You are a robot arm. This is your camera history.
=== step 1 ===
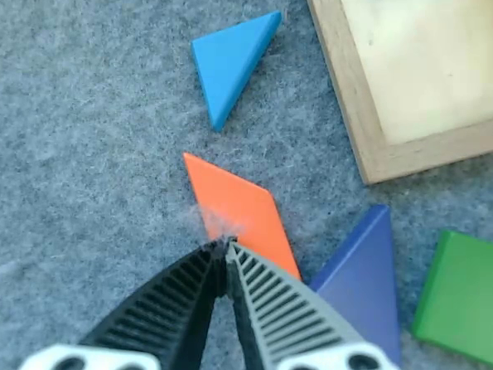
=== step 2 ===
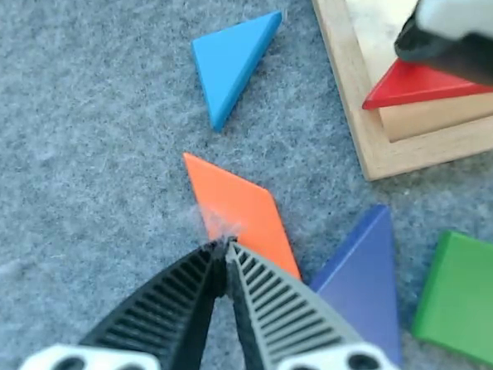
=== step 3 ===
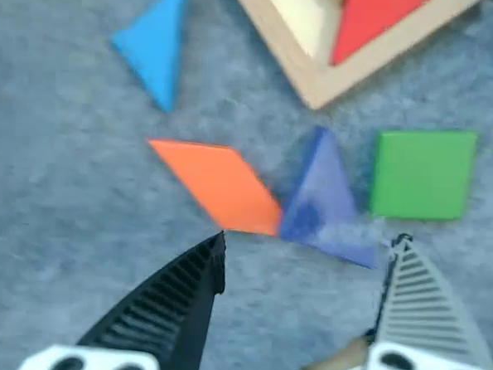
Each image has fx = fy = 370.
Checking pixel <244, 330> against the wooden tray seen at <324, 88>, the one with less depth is the wooden tray seen at <324, 88>.
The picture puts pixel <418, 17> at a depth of 5.2 inches.
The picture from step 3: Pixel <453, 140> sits 5.6 inches from the camera.
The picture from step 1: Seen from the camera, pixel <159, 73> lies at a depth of 5.8 inches.
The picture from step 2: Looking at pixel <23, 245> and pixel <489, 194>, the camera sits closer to pixel <489, 194>.
